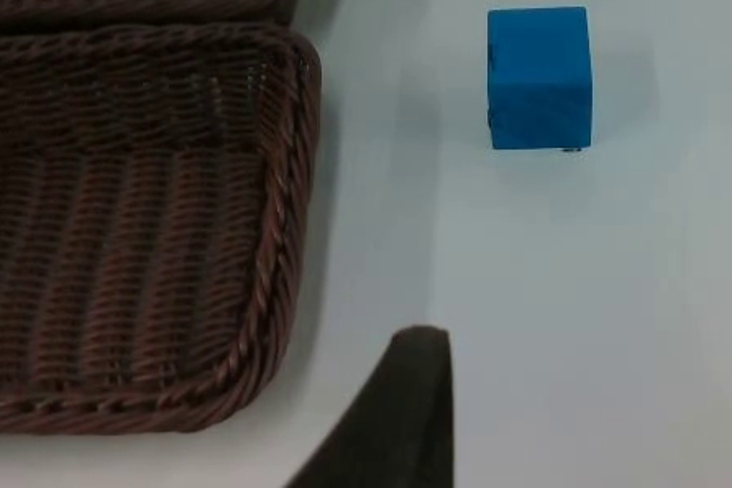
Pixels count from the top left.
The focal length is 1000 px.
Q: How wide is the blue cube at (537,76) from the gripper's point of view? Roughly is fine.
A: ~2 inches
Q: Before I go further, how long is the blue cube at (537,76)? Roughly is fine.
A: ~3 inches
